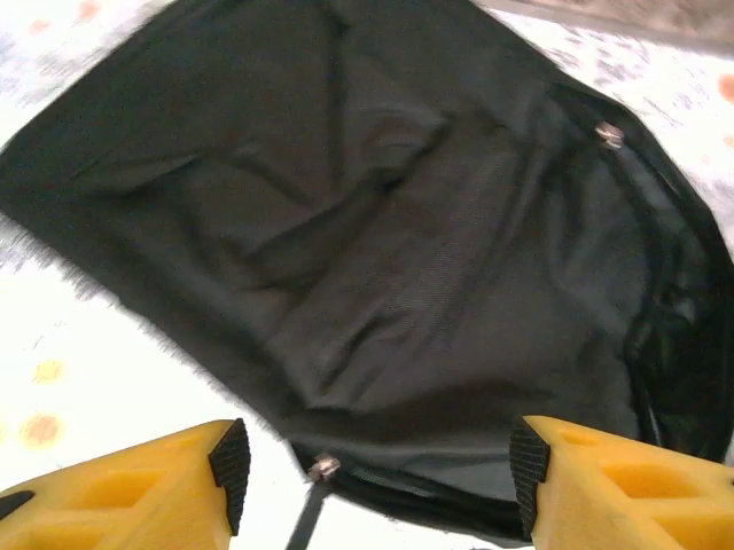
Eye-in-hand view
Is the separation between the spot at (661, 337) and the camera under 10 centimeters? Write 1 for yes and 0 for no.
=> 0
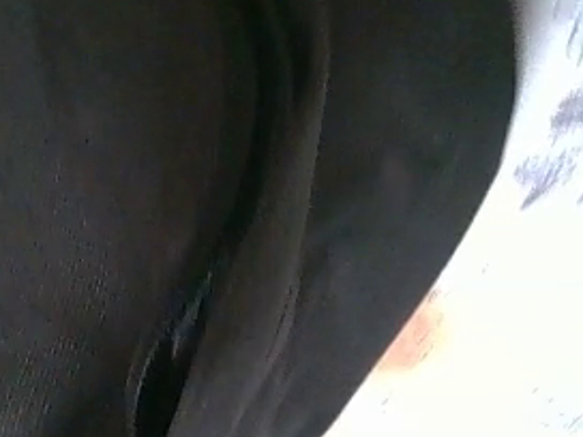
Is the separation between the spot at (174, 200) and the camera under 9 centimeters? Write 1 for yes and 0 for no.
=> 0
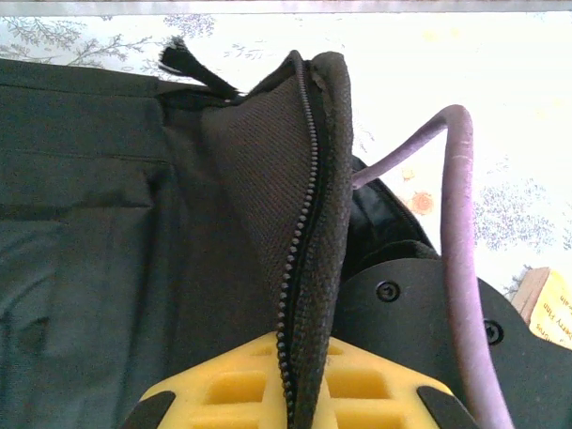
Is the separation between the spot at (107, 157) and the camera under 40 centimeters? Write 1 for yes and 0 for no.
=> 1
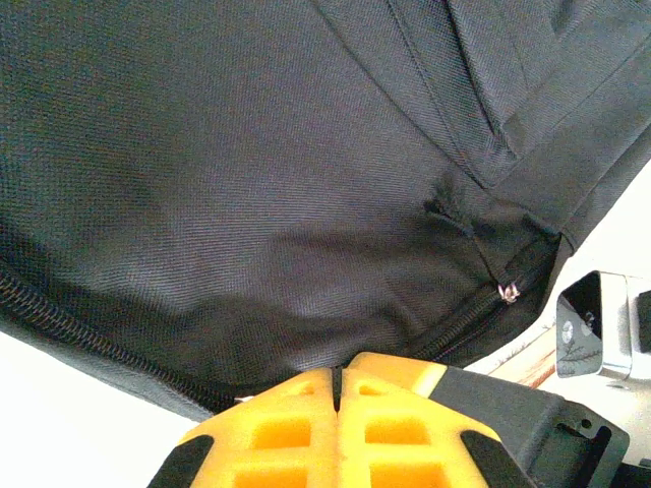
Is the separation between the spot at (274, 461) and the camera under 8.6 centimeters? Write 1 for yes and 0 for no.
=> 1
